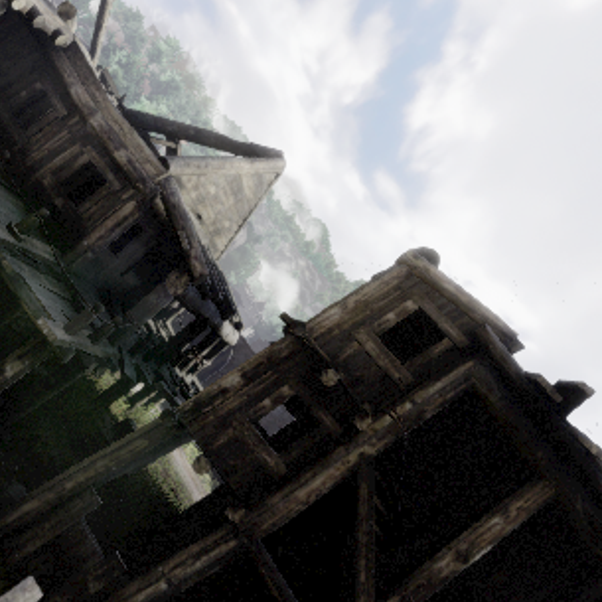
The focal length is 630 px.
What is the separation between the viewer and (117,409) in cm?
1992

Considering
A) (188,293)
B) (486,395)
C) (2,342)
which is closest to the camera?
(486,395)

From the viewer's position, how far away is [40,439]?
13738mm

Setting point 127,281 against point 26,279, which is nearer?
point 26,279

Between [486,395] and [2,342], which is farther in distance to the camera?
[2,342]

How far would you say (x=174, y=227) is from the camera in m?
13.4

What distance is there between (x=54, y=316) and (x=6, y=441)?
400 cm

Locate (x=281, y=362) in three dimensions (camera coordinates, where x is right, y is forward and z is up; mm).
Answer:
(-472, 12010, -1110)

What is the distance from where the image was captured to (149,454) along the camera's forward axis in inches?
536

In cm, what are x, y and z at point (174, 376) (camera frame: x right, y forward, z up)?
(-412, 1978, -234)

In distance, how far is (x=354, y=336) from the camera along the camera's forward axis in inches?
481

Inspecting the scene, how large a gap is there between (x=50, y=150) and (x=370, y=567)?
10765 millimetres

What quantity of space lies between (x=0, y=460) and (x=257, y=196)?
34.1ft

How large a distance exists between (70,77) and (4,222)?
475cm

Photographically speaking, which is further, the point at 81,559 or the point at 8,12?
the point at 8,12

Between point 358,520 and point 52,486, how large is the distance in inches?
214

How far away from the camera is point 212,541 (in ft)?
36.3

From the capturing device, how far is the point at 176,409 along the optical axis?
11580mm

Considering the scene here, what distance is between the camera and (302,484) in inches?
449

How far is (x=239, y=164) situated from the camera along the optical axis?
52.7 feet

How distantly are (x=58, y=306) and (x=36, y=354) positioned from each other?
53.8 inches

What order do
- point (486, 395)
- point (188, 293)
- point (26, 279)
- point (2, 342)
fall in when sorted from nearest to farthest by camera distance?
point (26, 279) → point (486, 395) → point (188, 293) → point (2, 342)

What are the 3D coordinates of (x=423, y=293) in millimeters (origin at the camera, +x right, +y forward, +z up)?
(2144, 12420, 193)
